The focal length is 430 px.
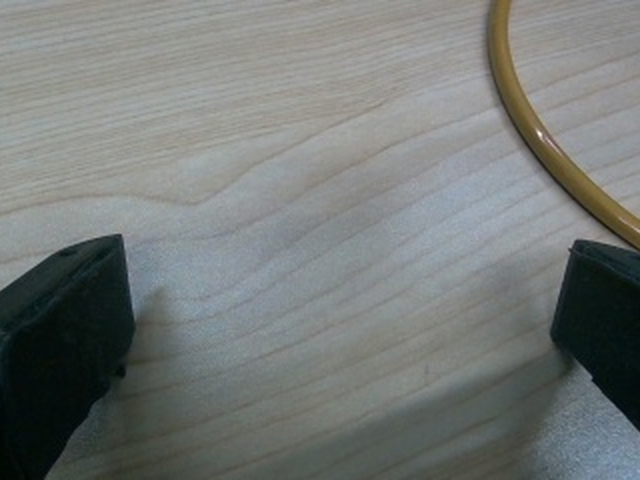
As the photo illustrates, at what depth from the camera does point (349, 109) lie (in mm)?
154

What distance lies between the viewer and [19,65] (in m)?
0.152

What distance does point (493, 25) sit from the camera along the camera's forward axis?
170 mm

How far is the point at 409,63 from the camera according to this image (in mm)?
164

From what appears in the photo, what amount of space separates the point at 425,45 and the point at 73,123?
13.2cm

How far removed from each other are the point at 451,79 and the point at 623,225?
76 millimetres

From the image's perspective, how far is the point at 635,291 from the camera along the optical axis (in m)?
0.078

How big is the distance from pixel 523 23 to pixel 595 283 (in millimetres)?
137

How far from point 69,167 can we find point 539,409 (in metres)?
0.158

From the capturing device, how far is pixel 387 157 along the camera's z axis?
5.77 inches

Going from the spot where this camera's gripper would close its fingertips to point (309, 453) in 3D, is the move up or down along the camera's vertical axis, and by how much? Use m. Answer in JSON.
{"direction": "down", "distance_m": 0.048}

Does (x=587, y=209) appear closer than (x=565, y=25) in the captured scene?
Yes

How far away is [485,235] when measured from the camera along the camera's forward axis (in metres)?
0.138

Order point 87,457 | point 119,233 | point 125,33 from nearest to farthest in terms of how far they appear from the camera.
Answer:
point 87,457 → point 119,233 → point 125,33

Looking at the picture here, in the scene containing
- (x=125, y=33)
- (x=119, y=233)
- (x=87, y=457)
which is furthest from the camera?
(x=125, y=33)

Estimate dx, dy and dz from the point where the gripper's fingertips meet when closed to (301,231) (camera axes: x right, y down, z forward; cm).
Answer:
(-1.1, -0.9, 2.1)

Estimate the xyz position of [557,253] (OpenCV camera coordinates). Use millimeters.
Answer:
(74, 4, 138)

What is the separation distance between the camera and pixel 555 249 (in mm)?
139

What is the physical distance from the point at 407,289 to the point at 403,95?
0.239 ft

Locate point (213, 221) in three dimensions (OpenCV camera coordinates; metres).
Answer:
(-0.033, -0.006, 0.133)

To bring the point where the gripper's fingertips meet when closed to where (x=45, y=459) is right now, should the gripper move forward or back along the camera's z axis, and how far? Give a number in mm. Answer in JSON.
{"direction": "back", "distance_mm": 49}

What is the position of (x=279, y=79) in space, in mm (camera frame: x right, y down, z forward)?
(-15, -59, 157)

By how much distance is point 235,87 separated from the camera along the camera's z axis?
0.154 m

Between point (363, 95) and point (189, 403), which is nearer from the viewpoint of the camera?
point (189, 403)

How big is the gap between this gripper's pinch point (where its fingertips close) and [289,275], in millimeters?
21

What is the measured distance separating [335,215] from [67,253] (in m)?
0.078

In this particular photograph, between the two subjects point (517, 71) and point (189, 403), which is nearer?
point (189, 403)
